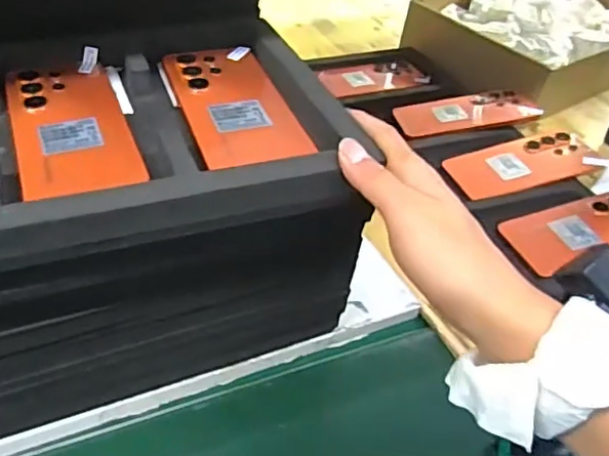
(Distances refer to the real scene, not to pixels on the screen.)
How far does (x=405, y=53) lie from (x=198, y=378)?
2.111 ft

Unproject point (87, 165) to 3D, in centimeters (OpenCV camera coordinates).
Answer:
(-13.9, -4.0, 36.6)

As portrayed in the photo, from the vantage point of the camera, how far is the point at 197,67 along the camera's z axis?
0.467 meters

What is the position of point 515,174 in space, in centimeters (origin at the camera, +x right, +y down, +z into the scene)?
(23.9, -6.5, 73.8)

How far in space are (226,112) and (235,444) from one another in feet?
0.865

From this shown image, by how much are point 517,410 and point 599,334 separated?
55 mm

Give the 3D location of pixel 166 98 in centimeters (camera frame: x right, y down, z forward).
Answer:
(-10.7, -10.0, 44.7)

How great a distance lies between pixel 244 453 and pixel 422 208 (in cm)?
26.3

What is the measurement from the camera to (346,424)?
52.2cm

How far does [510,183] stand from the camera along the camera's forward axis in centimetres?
73.1

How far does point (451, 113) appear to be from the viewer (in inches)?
31.74

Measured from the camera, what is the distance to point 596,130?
0.888 meters

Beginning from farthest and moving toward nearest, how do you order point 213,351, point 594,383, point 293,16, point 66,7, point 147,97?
point 293,16
point 66,7
point 213,351
point 147,97
point 594,383

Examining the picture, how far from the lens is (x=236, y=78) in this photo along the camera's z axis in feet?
1.528

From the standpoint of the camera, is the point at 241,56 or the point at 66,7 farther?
the point at 66,7

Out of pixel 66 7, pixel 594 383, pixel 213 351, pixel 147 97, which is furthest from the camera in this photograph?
pixel 66 7

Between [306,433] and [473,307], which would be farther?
[306,433]

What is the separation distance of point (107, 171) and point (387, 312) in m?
0.318

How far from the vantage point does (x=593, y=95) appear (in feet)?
3.113

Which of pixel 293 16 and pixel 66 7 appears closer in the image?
pixel 66 7

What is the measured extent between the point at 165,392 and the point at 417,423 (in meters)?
0.209

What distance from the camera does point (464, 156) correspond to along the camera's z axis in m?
0.764

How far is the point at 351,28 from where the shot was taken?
107.0cm
